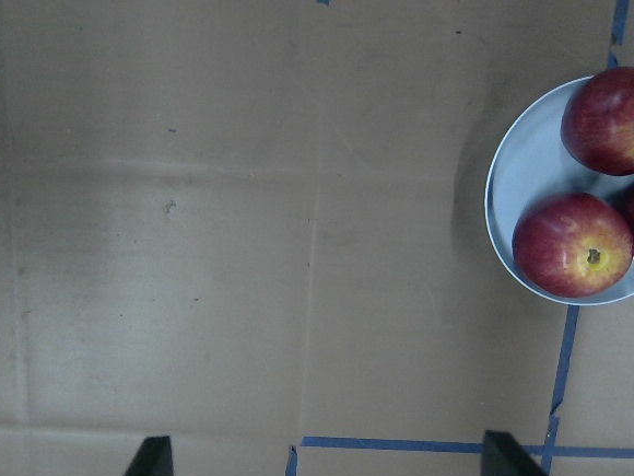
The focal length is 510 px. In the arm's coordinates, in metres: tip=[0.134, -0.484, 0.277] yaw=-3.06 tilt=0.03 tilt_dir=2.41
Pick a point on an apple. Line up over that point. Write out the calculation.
Apple: at (572, 240)
Spot straight below the gripper: (296, 291)
Error right in the image ≈ 0.195 m
Error up in the image ≈ 0.044 m
Image right, in the arm's axes = (cos(yaw), sin(yaw)) = (cos(-3.06), sin(-3.06)) = (-0.997, -0.082)
Image up, in the arm's axes = (-sin(yaw), cos(yaw)) = (0.082, -0.997)
Move = error right × image right + error up × image up = 0.195 × (-0.997, -0.082) + 0.044 × (0.082, -0.997) = (-0.191, -0.060) m
Target = tip + move = (0.134, -0.484) + (-0.191, -0.060) = (-0.057, -0.544) m
Length of the move = √((-0.191)² + (-0.060)²) = 0.200 m
Lined up to begin with (within 0.02 m)? 0.200 ≥ 0.02, so no
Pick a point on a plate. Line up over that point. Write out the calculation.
Plate: at (532, 166)
Spot straight below the gripper: (296, 291)
Error right in the image ≈ 0.195 m
Error up in the image ≈ 0.099 m
Image right, in the arm's axes = (cos(yaw), sin(yaw)) = (cos(-3.06), sin(-3.06)) = (-0.997, -0.082)
Image up, in the arm's axes = (-sin(yaw), cos(yaw)) = (0.082, -0.997)
Move = error right × image right + error up × image up = 0.195 × (-0.997, -0.082) + 0.099 × (0.082, -0.997) = (-0.186, -0.115) m
Target = tip + move = (0.134, -0.484) + (-0.186, -0.115) = (-0.052, -0.599) m
Length of the move = √((-0.186)² + (-0.115)²) = 0.219 m
Lined up to begin with (within 0.02 m)? 0.219 ≥ 0.02, so no
